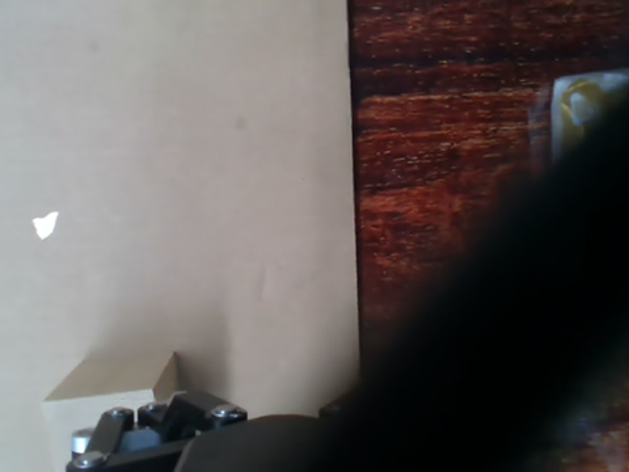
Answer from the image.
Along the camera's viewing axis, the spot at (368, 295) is 38 cm out.
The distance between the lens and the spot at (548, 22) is 36 cm.
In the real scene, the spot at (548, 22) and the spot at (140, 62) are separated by 24 cm, point to point.
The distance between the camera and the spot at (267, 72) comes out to 35 cm.
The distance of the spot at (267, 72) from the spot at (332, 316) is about 15 cm.
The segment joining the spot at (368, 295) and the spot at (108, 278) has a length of 16 cm.
